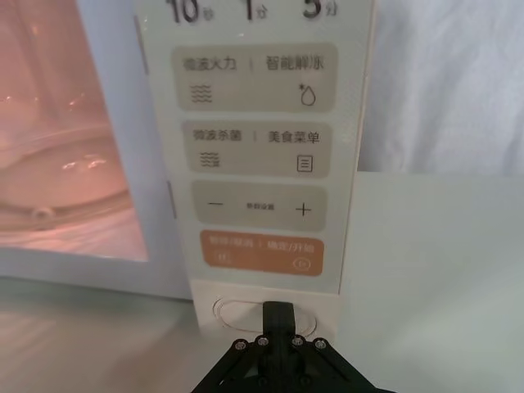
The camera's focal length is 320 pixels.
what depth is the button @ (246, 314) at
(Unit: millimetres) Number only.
178
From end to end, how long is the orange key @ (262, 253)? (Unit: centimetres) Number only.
5.8
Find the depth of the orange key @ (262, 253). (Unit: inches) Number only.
6.0
